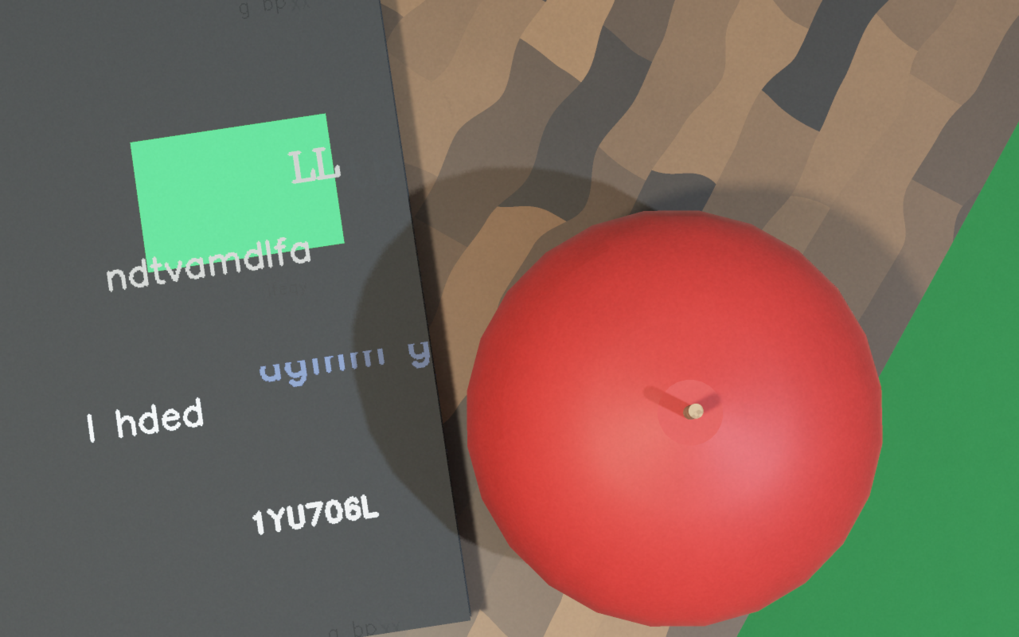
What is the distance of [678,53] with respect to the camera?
41.6 centimetres

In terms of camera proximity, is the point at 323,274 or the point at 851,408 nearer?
the point at 851,408

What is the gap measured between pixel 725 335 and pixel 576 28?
10.3 centimetres

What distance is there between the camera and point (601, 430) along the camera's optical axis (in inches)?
13.33

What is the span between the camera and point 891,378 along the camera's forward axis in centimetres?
130.0

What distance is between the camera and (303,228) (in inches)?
15.82

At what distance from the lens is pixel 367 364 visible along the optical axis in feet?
1.311

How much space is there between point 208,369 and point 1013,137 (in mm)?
1006

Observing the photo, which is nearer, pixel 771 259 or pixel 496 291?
pixel 771 259

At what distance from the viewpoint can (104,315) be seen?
15.76 inches

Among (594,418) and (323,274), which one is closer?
(594,418)

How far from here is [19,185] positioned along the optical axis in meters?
0.402

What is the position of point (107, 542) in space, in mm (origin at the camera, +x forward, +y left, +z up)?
(397, 82, -46)

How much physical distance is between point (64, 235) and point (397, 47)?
8.1 centimetres

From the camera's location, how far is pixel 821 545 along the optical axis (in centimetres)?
35.3

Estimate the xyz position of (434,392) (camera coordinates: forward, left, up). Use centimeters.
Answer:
(39.9, 1.5, -1.5)

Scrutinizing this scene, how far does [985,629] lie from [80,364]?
0.995m

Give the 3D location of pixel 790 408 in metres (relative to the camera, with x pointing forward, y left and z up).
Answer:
(0.340, -0.049, -0.016)

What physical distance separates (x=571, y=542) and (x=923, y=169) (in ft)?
0.409

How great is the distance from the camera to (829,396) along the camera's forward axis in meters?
0.344

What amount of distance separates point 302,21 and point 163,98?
1.30 inches
